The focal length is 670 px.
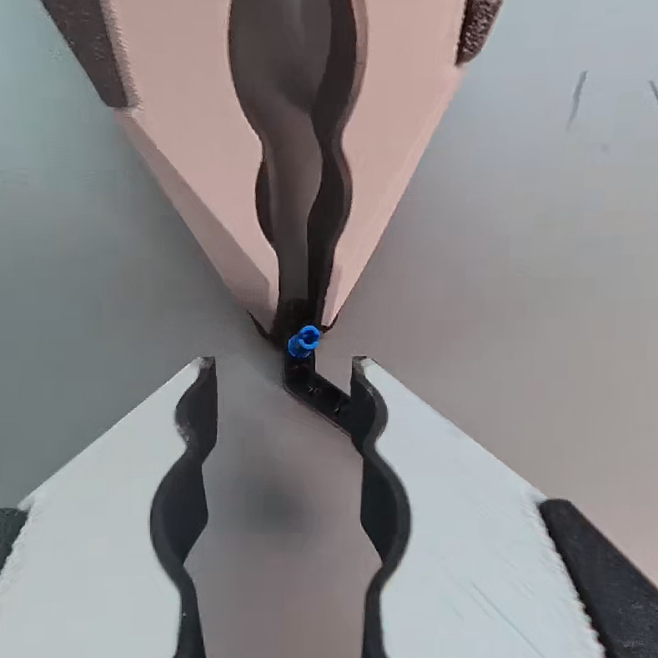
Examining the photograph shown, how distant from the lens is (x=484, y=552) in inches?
3.33

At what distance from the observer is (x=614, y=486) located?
0.181 m

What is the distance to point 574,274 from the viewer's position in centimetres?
18.8

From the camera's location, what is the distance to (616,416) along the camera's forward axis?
0.184m
